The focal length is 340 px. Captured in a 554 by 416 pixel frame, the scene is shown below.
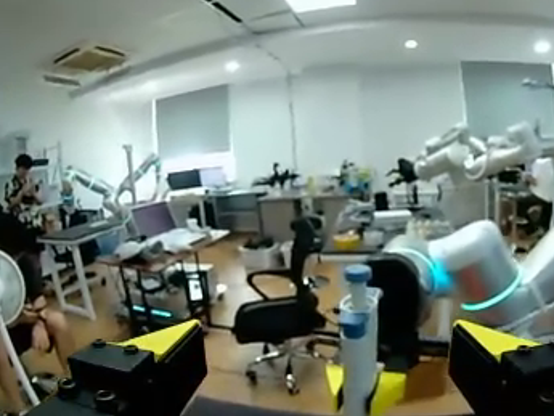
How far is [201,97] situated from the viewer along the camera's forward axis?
547.3 centimetres

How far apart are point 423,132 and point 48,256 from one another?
4.93 meters

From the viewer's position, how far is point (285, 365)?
6.262ft

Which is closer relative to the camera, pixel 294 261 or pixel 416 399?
pixel 416 399

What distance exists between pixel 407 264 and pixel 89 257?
4.30 meters

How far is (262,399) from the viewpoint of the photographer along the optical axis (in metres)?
1.60

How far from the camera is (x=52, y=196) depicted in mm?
3993

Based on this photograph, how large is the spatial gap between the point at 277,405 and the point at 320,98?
4.33m

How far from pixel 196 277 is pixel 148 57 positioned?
9.142 feet

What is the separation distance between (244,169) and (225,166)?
342 millimetres

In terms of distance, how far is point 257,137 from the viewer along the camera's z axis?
5.29 meters

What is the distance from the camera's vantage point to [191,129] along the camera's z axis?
18.399 ft

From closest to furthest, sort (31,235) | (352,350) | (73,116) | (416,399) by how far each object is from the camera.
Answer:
1. (352,350)
2. (416,399)
3. (31,235)
4. (73,116)

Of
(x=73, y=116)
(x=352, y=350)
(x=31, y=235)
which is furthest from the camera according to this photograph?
(x=73, y=116)

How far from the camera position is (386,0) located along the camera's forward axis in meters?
2.65

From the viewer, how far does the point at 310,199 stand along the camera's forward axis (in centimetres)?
404.4

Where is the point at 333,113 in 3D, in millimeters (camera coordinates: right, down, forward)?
(816, -1409, 4881)

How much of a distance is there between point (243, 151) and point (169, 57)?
6.767ft

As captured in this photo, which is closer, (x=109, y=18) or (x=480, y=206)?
(x=109, y=18)

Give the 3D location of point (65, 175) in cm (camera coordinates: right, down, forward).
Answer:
(-162.9, -23.0, 223.2)

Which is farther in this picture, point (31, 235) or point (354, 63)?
point (354, 63)

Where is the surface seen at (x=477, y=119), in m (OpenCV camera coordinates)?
(2.891, -1.300, 4.230)

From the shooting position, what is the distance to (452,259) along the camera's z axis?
409mm
